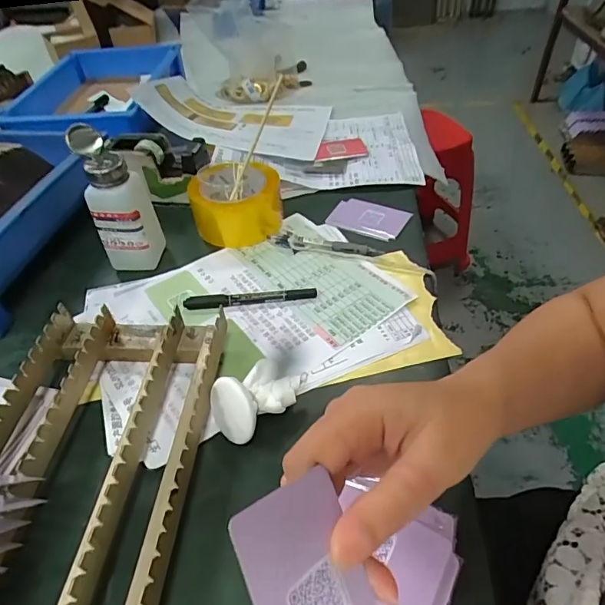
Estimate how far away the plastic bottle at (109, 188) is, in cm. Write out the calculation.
Opposite edges: (86, 124), (140, 271)
Actual size ≈ 17.0 cm
Apparent size = √((140 − 86)² + (271 − 124)²) = 157 px
Focal length ≈ 460 px
Depth = focal length × actual size / apparent size = 460 × 17.0 / 157 = 49.8 cm
